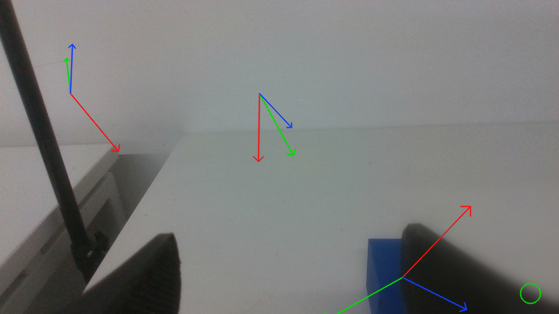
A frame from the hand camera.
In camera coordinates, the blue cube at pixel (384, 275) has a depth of 27.3 cm.
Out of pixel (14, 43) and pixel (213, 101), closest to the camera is pixel (14, 43).
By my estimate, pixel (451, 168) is 50.5 cm from the camera.
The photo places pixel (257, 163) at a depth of 54.8 cm.
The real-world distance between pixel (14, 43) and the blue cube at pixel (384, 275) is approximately 38.8 cm.
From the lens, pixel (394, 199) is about 44.9 cm away.
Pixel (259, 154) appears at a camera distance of 57.3 cm.
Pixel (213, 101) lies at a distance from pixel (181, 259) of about 31.4 cm.
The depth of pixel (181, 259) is 37.7 cm.
